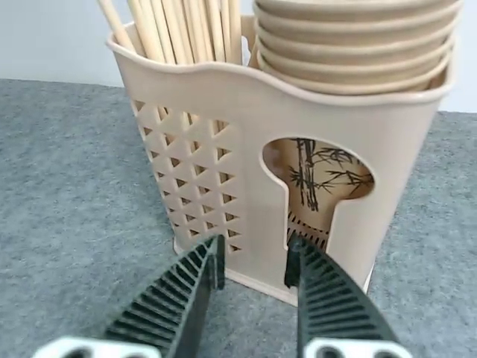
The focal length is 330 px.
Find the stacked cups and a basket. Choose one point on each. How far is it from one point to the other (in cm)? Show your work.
Stacked cups: at (354, 45), depth ≈ 10.4 cm
Basket: at (224, 127), depth ≈ 15.5 cm
Gap in the image plane ≈ 4.7 cm
Depth gap = 15.5 - 10.4 = 5.1 cm
Total distance = √(gap in the image plane² + depth gap²) = √(4.7² + 5.1²) = 6.9 cm
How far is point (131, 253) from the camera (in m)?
0.259
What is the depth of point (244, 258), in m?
0.218
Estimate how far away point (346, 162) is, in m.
0.138
